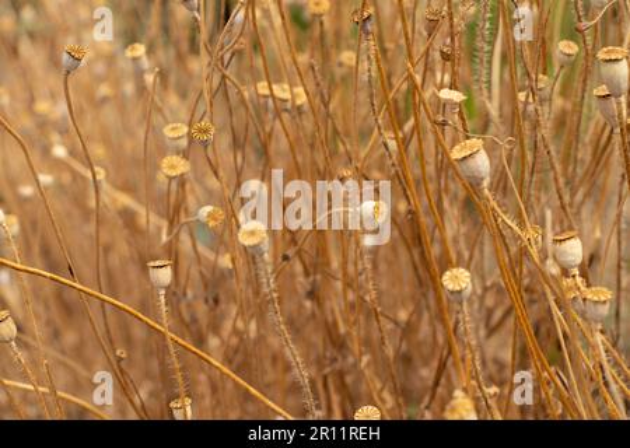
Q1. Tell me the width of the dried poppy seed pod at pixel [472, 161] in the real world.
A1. 1.1 centimetres

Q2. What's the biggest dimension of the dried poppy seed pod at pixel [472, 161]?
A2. 1.7 centimetres

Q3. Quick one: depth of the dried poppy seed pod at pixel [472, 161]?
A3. 45.1 centimetres

